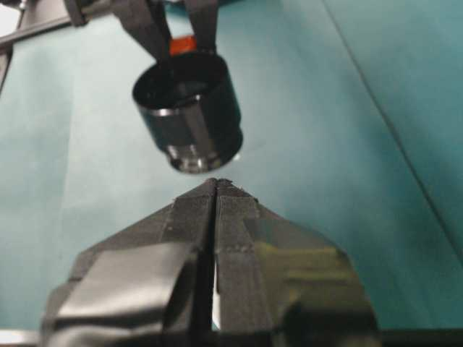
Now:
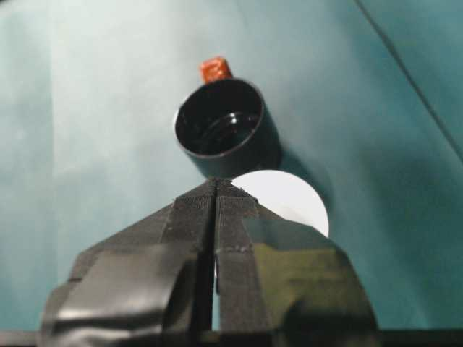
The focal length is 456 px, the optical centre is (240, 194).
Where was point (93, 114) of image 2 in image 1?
[108, 155]
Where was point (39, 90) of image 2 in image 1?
[58, 126]
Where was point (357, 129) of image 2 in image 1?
[354, 199]
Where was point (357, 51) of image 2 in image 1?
[359, 129]
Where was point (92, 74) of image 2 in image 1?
[111, 118]
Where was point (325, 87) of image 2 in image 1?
[328, 158]
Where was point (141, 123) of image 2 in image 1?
[152, 169]
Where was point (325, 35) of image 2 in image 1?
[332, 111]
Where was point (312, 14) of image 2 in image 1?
[322, 90]
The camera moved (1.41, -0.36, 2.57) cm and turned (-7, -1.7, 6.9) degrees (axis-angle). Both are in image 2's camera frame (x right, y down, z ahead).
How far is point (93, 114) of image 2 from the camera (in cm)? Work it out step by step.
In image 1: (108, 155)
Lens distortion: small
Without the rotation = (108, 155) rotated by (7, 1.7, -6.9) degrees = (113, 114)
Parallax in x = 113 - 93 = 20 px
Pixels from centre = 113 - 240 = -127 px
Depth = (focal length * move right - pixels from centre * move ahead) / parallax = (456 * 1.41 - (-127) * 2.57) / 20 = (642.96 - (-326.39)) / 20 = 969.35 / 20 = 48.5 cm
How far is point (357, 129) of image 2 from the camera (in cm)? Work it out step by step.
In image 1: (354, 199)
Lens distortion: small
Without the rotation = (354, 199) rotated by (7, 1.7, -6.9) degrees = (366, 128)
Parallax in x = 366 - 357 = 9 px, too small to triangulate
Estimated depth: about 36.4 cm
